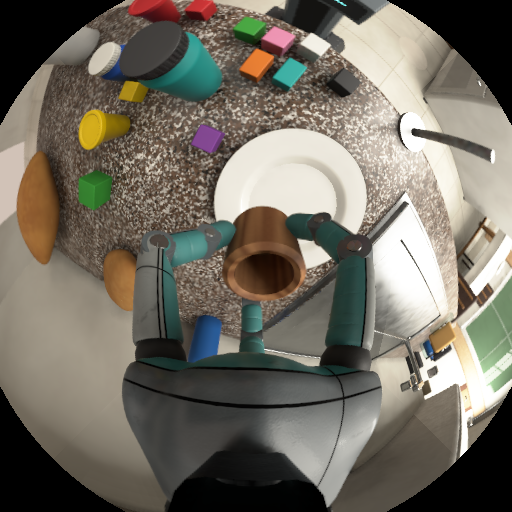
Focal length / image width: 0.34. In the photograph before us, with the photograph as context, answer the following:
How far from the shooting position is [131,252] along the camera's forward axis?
0.323 metres

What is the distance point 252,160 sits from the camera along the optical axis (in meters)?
0.202

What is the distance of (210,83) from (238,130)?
78mm

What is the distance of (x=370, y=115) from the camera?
0.153m

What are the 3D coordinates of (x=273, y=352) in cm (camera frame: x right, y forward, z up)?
(6.7, 59.0, -37.0)

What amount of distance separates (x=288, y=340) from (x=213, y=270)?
15.23 inches

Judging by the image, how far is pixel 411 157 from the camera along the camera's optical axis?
0.582 ft

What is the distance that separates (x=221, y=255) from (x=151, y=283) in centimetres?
26.8

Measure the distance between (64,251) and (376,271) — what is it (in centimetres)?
93.7

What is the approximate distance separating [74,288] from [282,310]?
0.642 metres

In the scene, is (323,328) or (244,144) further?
(323,328)

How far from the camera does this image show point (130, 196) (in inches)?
9.52

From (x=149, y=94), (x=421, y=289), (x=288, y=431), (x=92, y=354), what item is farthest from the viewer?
(x=421, y=289)

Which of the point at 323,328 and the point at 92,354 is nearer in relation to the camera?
the point at 92,354

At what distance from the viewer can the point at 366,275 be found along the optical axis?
5.9 cm

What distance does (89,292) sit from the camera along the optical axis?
13.75 inches

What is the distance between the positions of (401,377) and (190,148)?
6.659ft

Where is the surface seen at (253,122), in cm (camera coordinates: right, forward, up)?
(-0.3, 18.1, 17.6)

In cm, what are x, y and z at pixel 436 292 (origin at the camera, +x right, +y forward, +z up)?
(68.5, 38.8, -13.9)

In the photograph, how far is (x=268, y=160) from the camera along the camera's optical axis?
0.663 feet

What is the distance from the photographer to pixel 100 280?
0.398 meters

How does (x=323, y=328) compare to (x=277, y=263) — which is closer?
(x=277, y=263)

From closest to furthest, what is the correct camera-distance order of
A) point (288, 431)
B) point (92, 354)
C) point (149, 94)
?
point (288, 431)
point (149, 94)
point (92, 354)
